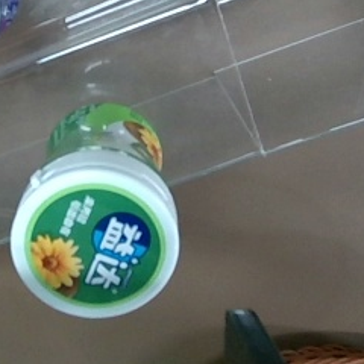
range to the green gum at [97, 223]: 18.7 cm
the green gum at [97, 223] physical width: 5.4 cm
